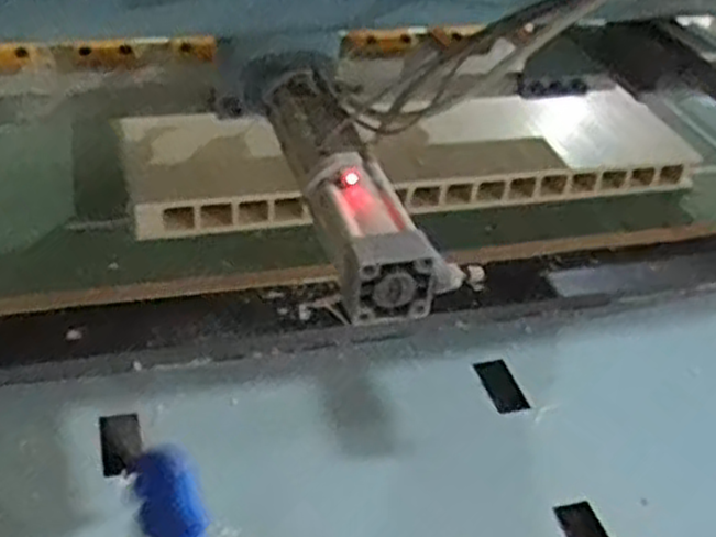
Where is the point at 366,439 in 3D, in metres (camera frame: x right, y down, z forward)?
(0.007, 0.144, 0.736)

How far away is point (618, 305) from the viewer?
89.5 centimetres

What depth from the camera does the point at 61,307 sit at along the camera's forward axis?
78.6 cm

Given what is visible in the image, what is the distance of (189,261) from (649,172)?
522 millimetres

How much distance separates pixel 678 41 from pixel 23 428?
61.8 cm

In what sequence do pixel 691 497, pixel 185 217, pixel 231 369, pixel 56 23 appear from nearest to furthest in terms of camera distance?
pixel 56 23 → pixel 691 497 → pixel 231 369 → pixel 185 217

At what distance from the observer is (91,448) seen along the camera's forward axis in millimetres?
682

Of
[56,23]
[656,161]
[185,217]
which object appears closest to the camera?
[56,23]

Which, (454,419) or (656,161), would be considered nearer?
(454,419)

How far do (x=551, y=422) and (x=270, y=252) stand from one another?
31.4cm

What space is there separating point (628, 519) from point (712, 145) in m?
0.597

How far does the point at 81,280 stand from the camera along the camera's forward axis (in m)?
0.808

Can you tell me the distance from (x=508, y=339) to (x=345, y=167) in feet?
1.050

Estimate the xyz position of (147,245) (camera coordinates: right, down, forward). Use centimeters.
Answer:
(-20.5, -2.2, 84.4)

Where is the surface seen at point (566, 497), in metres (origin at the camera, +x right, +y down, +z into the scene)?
(0.165, 0.181, 0.693)

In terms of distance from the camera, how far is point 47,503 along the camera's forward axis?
0.636m

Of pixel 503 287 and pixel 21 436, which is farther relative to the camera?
pixel 503 287

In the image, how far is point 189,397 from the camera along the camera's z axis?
2.463 ft

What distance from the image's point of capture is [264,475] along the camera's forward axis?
71.5 cm

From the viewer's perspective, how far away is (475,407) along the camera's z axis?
76.2cm

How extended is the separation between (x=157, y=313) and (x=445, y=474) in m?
0.302

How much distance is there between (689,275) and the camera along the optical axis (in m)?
0.925
